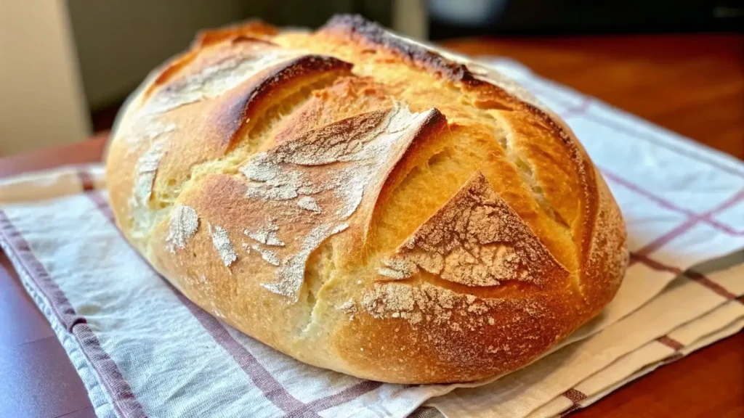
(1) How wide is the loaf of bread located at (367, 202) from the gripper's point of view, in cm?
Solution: 15.5 cm
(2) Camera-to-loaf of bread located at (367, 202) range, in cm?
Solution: 45.2 cm
